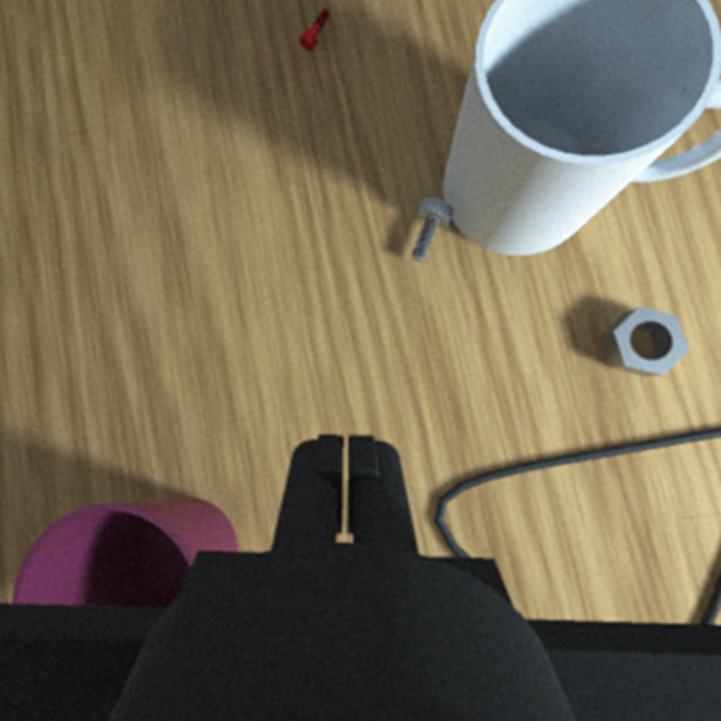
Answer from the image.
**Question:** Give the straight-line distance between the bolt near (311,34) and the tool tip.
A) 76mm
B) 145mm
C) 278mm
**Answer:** C

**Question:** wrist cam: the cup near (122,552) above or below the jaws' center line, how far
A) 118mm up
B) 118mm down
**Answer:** B

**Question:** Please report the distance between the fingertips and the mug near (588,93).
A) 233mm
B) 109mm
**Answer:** A

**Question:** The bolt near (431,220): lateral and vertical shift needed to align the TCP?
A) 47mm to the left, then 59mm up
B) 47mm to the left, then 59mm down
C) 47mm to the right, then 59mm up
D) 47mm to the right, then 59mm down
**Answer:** C

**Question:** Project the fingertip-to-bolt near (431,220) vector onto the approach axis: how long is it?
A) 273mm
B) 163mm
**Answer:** B

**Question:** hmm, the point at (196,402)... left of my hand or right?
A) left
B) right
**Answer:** A

